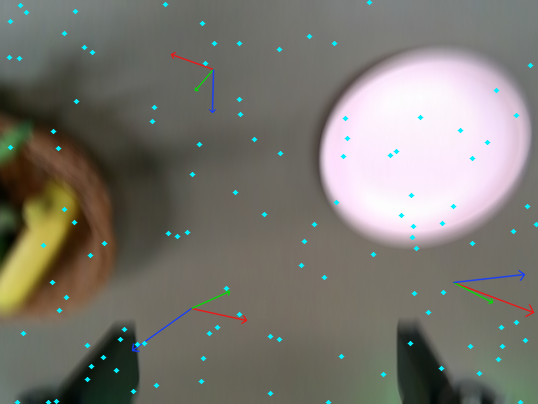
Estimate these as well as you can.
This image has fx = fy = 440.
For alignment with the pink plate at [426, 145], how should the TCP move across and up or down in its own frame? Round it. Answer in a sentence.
The alignment correction needed for the pink plate at [426, 145] in the gripper's frame is 14 cm right and 5 cm up.
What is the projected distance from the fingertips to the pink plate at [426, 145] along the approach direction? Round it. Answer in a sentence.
The forward offset of the pink plate at [426, 145] from the gripper's fingertips along the approach axis is 29 cm.
